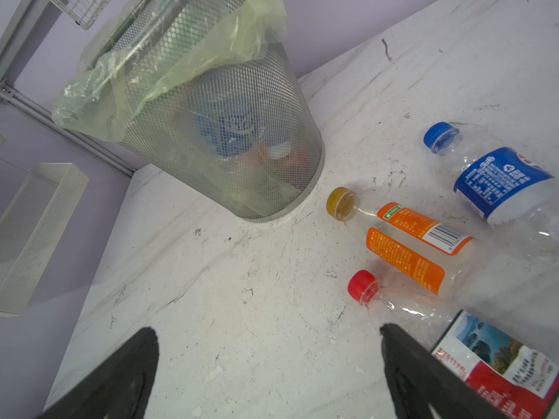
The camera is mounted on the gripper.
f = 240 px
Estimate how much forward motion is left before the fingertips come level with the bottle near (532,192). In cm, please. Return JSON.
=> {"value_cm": 10.8}
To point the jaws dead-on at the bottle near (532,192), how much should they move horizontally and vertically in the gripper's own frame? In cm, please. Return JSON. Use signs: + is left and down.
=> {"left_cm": -21.5, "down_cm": -0.9}
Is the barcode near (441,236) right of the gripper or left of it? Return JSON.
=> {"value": "right"}
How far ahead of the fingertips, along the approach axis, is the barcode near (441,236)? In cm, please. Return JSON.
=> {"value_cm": 10.9}
